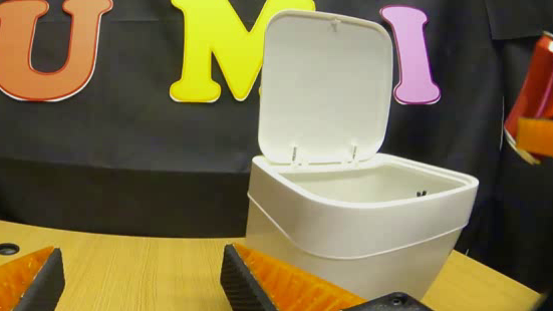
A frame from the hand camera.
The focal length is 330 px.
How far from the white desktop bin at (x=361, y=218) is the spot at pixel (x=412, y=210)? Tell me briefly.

About 0.044 meters, straight-line.

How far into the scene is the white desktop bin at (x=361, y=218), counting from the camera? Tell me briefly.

Maybe 0.207 meters.

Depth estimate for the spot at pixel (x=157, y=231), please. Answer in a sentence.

The camera is 0.641 meters from the spot at pixel (x=157, y=231).

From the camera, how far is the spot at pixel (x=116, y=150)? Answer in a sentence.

That's 0.584 meters.

